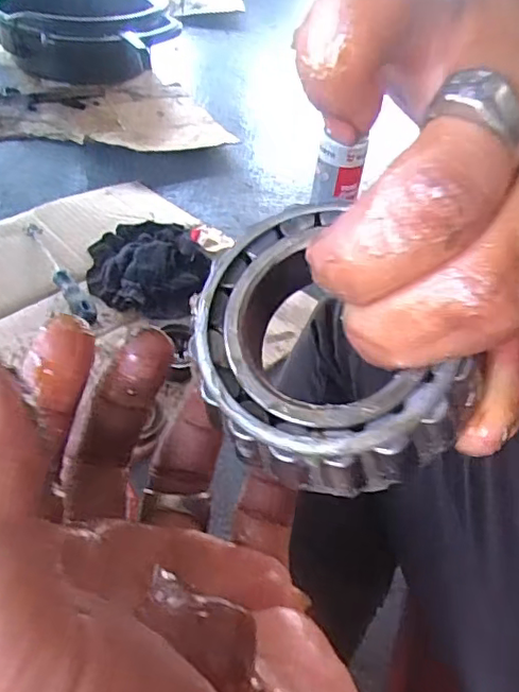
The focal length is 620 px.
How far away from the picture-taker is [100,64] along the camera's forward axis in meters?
1.236

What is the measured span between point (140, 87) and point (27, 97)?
0.229 metres

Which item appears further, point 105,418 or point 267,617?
point 105,418

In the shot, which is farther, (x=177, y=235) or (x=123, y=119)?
(x=123, y=119)

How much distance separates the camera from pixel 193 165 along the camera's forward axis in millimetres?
1068

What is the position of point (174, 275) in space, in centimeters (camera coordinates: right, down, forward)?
(-11.3, -9.5, 82.0)

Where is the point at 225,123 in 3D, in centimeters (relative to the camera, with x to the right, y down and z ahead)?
(-6.9, -45.5, 123.6)

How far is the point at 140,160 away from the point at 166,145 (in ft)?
0.222

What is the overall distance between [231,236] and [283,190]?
17.8cm

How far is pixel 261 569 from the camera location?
0.176 meters

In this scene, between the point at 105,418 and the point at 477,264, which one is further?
the point at 105,418

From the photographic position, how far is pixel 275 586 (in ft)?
0.567

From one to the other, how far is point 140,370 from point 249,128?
1.145m

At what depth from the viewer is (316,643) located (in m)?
0.156

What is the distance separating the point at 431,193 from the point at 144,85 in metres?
1.319

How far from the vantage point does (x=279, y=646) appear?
152mm

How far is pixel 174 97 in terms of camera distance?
1290 mm

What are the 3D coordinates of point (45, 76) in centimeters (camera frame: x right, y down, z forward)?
(-45.5, -57.2, 128.7)

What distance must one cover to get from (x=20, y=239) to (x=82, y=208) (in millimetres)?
109

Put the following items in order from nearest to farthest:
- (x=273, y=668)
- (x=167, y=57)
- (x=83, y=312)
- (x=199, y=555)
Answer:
(x=273, y=668)
(x=199, y=555)
(x=83, y=312)
(x=167, y=57)

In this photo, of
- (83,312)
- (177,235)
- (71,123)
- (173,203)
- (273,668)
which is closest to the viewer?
(273,668)

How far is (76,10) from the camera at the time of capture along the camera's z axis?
1.364m

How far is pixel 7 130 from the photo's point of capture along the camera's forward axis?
112.1cm
